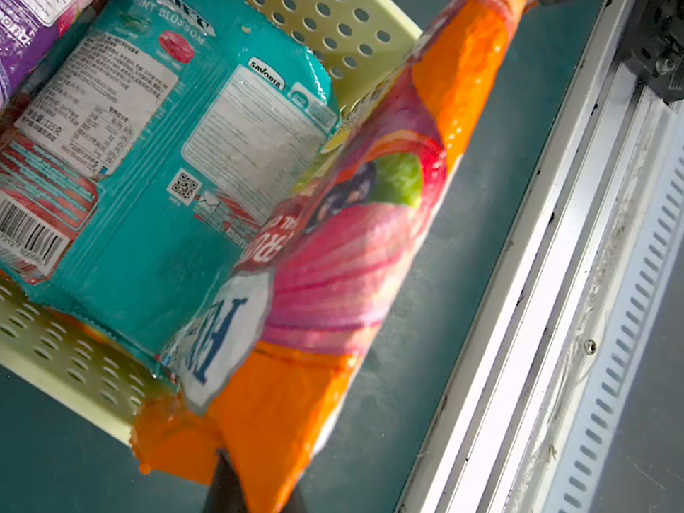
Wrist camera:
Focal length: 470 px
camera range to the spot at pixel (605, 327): 39.1 centimetres.
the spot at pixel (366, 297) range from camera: 7.3 centimetres.
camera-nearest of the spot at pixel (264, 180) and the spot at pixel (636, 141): The spot at pixel (264, 180).
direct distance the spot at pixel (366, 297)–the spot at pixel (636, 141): 41.2 centimetres.
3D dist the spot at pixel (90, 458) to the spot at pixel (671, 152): 46.6 centimetres.
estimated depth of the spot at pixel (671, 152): 42.6 centimetres.
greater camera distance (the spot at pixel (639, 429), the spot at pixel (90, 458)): The spot at pixel (639, 429).
